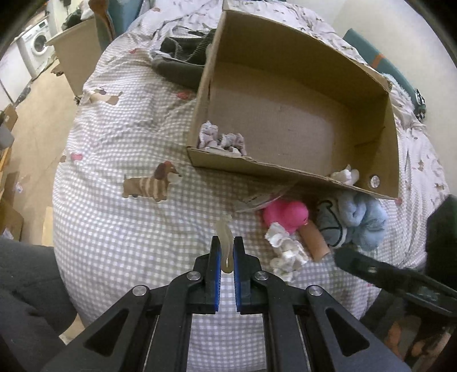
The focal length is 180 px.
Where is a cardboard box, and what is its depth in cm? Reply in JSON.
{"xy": [310, 111], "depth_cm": 24.1}
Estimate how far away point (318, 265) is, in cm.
17.6
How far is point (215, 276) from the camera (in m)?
0.079
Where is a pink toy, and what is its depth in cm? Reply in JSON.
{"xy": [291, 215], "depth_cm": 17.4}
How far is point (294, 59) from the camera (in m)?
0.184
